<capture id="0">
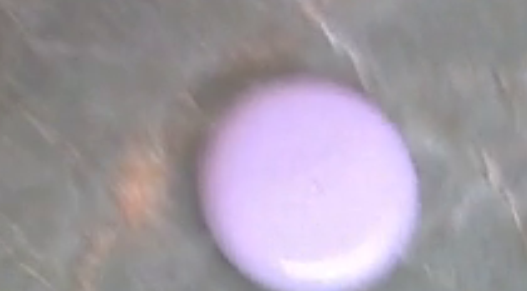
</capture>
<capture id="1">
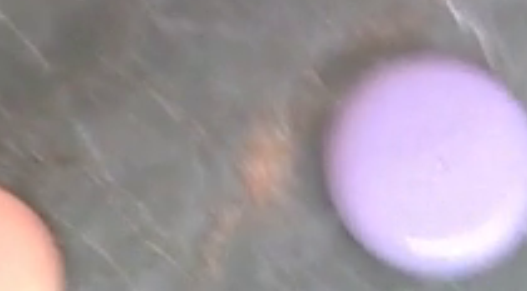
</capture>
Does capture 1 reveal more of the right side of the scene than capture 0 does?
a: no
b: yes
a
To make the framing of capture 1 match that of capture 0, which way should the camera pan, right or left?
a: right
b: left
a
